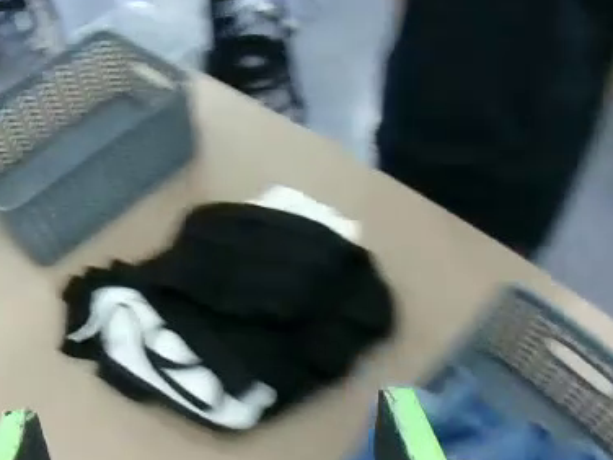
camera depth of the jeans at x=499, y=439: 0.439 meters
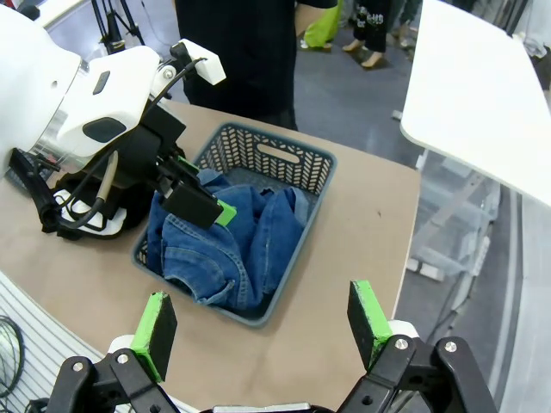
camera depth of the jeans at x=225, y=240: 0.418 meters
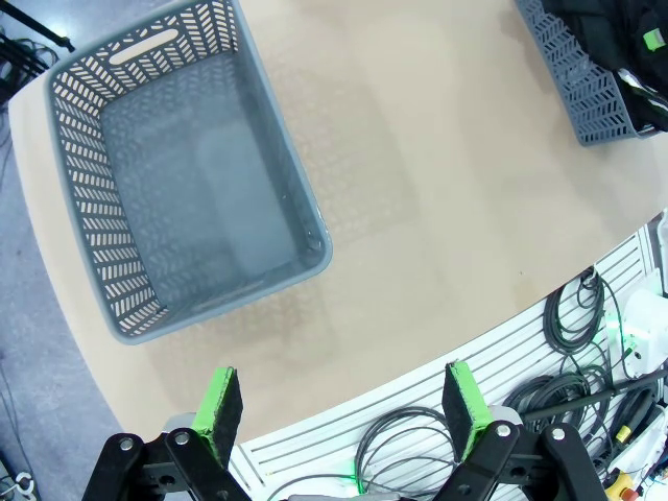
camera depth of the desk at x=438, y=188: 0.464 meters
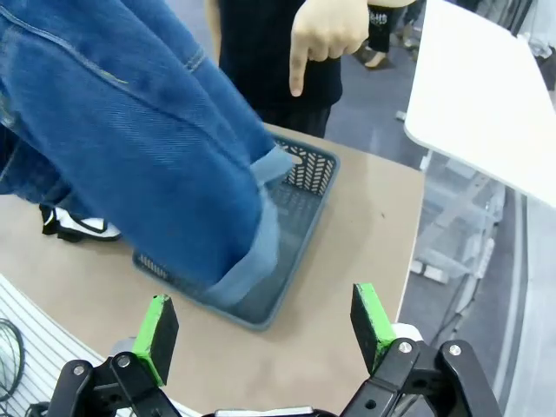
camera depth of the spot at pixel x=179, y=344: 0.484 meters
